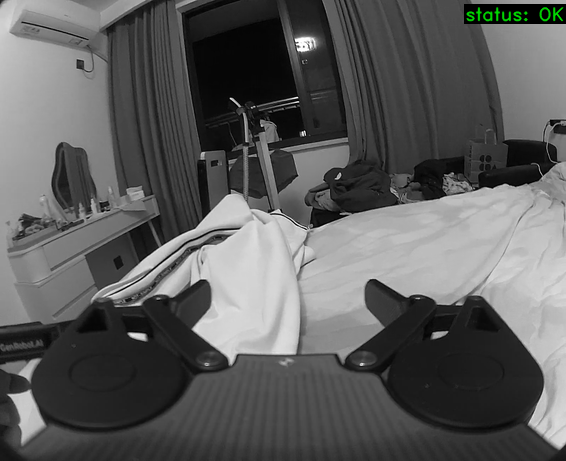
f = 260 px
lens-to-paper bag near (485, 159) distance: 1.43 m
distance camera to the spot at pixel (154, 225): 2.05 m
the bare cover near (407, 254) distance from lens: 0.50 m
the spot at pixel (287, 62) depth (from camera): 1.89 m
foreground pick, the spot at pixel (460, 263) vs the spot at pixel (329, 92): The spot at pixel (460, 263)
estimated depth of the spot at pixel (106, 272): 1.79 m
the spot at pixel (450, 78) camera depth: 1.50 m
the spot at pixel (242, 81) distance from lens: 2.03 m
